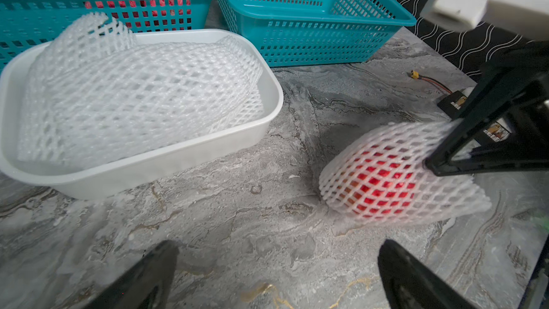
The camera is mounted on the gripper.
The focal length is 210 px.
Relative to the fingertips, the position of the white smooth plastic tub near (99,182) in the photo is higher.
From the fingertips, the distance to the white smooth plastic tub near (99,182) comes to 16.4 centimetres.
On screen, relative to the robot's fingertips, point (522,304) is lower.
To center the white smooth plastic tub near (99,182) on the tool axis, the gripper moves 14.5 centimetres to the left and 2.0 centimetres down.
